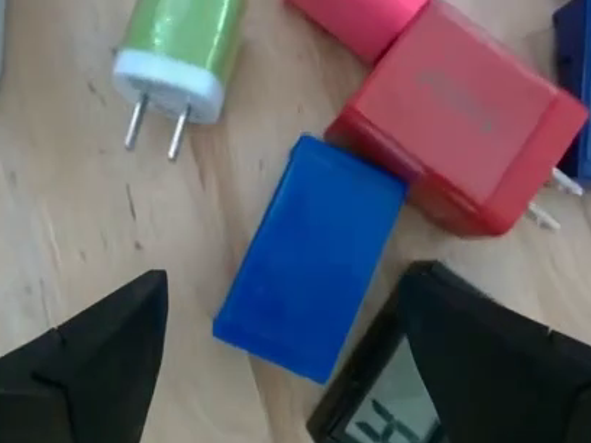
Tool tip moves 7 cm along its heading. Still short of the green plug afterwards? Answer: no
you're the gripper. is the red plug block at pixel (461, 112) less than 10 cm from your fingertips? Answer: yes
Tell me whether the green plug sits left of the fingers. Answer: yes
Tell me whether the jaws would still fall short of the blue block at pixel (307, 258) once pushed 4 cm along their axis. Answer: no
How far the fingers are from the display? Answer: about 5.5 cm
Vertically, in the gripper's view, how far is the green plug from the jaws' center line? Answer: 5.4 cm up
